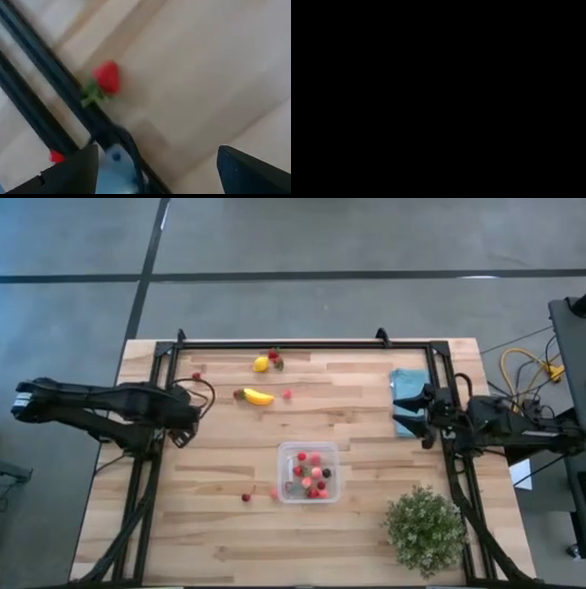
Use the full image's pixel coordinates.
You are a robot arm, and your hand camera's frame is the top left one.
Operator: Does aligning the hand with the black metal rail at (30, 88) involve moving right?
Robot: No
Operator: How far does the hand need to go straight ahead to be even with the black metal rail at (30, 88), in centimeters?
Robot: 19.3 cm
